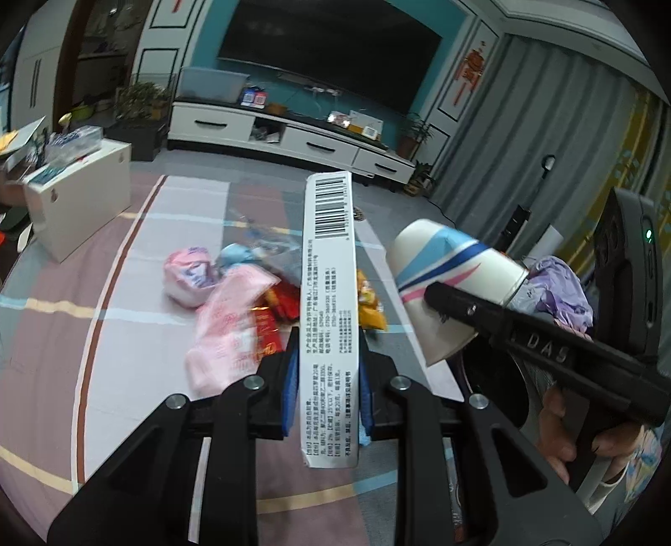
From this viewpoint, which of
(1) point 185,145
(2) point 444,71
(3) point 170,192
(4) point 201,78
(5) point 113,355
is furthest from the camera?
(2) point 444,71

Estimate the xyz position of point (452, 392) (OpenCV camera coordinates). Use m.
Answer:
(0.191, 0.184, 0.325)

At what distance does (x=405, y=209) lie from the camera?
2.126 metres

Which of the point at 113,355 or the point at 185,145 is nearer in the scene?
the point at 113,355

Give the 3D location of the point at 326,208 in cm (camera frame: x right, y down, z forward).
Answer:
(0.0, -2.8, 11.6)

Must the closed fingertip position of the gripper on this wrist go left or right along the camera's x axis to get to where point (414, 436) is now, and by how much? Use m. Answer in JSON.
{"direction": "right", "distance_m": 0.023}

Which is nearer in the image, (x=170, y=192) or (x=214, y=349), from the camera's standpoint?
(x=214, y=349)

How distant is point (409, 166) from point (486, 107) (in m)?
1.192

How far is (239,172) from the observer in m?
1.549

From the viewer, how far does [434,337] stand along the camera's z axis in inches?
5.89

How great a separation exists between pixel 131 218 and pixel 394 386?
46.5cm

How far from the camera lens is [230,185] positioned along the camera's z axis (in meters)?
0.522

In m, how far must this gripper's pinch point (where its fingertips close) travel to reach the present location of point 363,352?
0.035

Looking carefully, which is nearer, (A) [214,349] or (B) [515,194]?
(A) [214,349]

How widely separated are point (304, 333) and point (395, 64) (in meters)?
2.382

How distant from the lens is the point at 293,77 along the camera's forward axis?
1.586 meters

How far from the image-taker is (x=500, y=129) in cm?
178.1

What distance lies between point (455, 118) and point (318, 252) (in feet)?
9.464

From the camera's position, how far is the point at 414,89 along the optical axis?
5.876ft

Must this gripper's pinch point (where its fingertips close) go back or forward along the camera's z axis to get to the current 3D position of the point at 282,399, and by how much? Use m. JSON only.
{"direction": "back", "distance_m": 0.056}

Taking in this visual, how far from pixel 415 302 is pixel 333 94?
2.157m

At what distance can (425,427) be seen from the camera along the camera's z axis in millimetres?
57

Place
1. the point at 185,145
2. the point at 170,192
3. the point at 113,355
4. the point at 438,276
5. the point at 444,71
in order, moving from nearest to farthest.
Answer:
the point at 438,276, the point at 113,355, the point at 170,192, the point at 185,145, the point at 444,71

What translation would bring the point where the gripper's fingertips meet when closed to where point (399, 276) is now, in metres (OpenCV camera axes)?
(0.051, -0.031, 0.042)

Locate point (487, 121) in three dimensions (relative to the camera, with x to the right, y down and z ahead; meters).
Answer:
(1.625, -1.502, 1.910)

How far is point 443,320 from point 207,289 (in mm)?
230

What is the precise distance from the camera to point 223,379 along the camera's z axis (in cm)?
18.1
